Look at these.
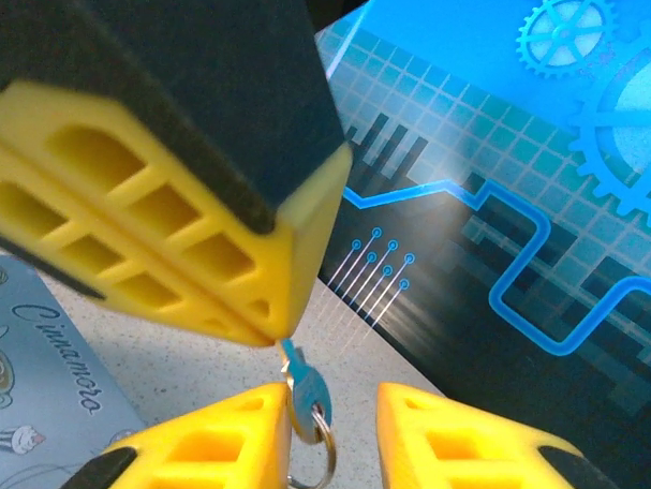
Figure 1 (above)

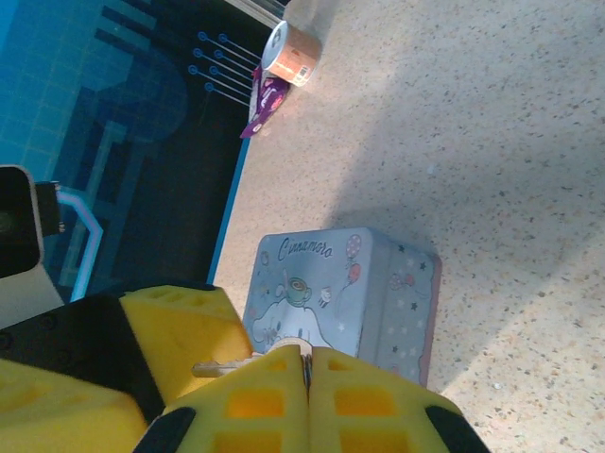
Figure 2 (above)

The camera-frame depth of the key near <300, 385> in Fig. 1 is 9.0 centimetres.
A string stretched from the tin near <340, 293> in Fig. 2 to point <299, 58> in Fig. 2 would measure 41.7 centimetres.
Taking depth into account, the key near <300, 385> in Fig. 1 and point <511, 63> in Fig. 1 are 67.1 centimetres apart.
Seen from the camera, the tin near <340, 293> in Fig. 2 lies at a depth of 25.6 centimetres.
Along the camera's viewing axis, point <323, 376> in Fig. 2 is 7.5 centimetres out.
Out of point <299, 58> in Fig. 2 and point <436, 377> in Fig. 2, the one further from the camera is point <299, 58> in Fig. 2.
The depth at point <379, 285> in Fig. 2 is 24.3 centimetres.
